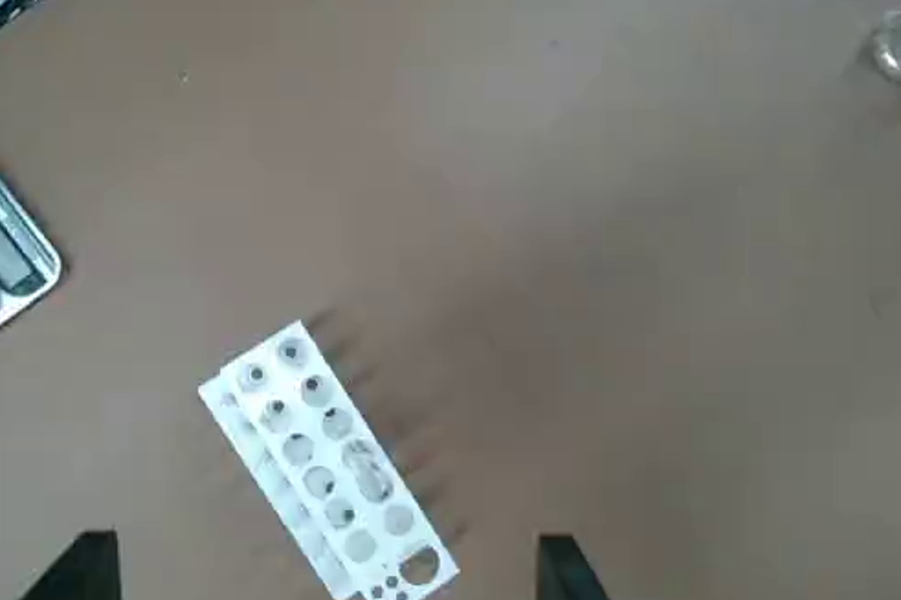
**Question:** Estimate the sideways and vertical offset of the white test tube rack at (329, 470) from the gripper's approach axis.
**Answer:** Move 2.8 centimeters left and 10.8 centimeters down.

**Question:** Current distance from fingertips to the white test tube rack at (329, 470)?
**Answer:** 36.8 centimeters in a straight line.

